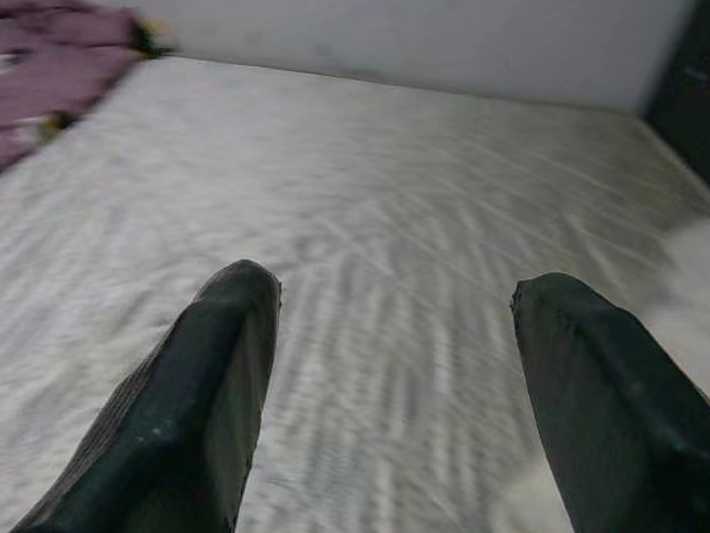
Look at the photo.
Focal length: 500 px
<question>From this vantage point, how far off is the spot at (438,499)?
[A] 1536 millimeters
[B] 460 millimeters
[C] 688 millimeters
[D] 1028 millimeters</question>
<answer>[B]</answer>
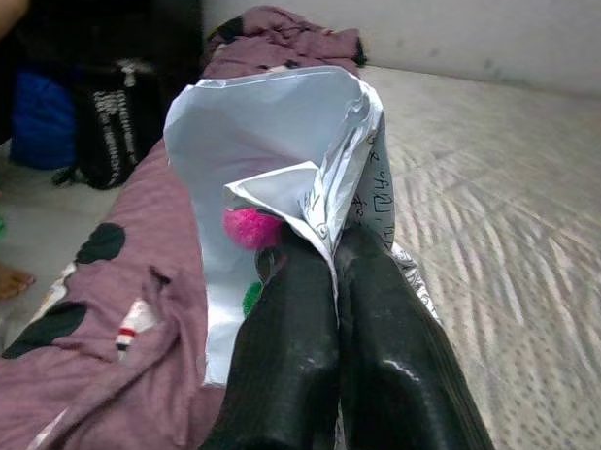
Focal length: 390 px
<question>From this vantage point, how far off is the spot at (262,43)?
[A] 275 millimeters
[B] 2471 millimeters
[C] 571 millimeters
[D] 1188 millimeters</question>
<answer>[D]</answer>
